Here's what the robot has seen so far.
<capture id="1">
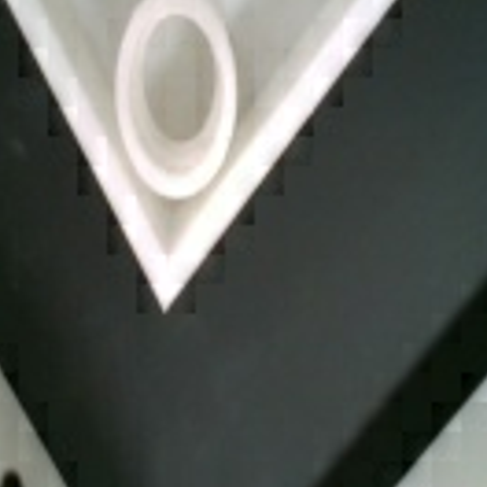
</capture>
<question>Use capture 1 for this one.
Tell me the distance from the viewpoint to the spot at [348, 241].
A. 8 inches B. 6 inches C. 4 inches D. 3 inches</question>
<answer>A</answer>
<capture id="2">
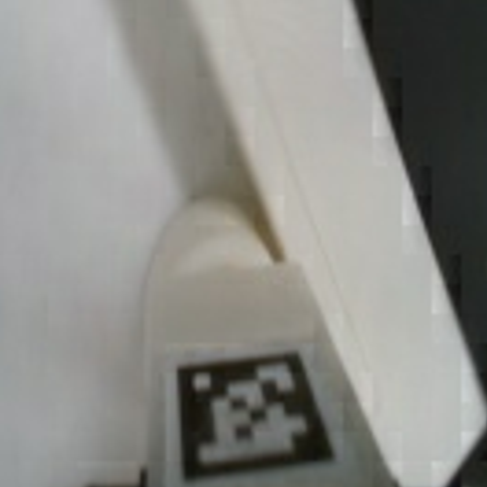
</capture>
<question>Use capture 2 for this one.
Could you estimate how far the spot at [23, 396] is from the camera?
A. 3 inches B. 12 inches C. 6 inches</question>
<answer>C</answer>
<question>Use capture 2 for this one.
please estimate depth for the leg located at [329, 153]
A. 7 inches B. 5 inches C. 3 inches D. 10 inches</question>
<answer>B</answer>
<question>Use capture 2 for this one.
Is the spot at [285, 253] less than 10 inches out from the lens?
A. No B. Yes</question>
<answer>B</answer>
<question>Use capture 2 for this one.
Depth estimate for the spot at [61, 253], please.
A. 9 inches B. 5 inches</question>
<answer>B</answer>
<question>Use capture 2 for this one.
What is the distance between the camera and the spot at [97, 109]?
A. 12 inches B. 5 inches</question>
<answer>B</answer>
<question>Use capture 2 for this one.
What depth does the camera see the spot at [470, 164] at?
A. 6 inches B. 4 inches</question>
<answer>A</answer>
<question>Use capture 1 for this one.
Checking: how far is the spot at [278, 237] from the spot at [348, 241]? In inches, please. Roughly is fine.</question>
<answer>1 inch</answer>
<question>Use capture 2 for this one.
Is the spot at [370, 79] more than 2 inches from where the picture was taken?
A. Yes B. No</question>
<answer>A</answer>
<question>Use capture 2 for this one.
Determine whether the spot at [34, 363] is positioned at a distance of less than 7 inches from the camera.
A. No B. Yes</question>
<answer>B</answer>
